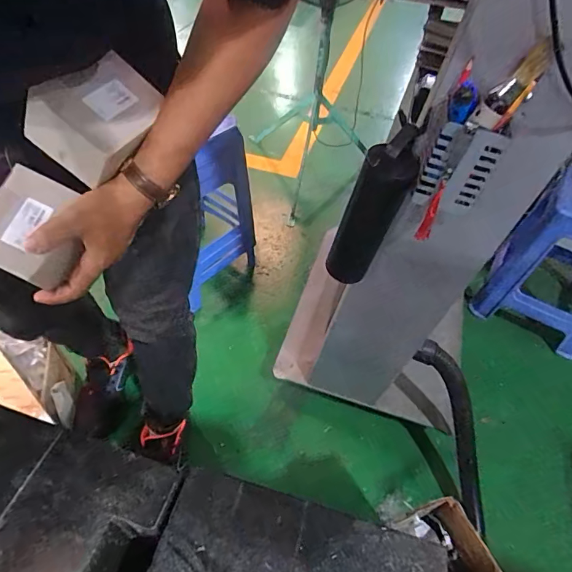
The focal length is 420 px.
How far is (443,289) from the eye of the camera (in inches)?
27.06

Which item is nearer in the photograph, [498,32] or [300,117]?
[498,32]

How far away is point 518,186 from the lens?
0.608 m

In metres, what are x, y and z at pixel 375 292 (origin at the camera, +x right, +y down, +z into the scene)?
(0.164, 0.011, 0.782)

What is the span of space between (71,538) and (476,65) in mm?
571

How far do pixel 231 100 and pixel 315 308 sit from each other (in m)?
0.876

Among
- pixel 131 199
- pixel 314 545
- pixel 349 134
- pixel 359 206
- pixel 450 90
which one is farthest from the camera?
pixel 349 134

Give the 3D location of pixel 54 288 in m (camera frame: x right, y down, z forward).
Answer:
(-0.255, 0.003, 0.465)

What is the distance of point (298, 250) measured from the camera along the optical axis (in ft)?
5.604

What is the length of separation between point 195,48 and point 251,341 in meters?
1.015

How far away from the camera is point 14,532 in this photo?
203 millimetres

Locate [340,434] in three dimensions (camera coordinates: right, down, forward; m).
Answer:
(0.151, 0.415, 1.181)

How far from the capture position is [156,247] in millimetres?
639

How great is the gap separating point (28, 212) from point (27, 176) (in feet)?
0.133

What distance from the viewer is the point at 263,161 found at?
7.371 feet

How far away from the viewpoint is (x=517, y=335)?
1541 millimetres

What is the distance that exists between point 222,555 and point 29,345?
1039 mm

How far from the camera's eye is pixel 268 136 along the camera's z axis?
2.259m

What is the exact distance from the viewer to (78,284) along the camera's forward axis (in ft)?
1.510

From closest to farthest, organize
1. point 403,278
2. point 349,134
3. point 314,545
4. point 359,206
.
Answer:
1. point 314,545
2. point 359,206
3. point 403,278
4. point 349,134

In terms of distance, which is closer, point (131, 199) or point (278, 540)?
point (278, 540)

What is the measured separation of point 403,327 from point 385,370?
0.175 metres

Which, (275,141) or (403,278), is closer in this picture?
(403,278)
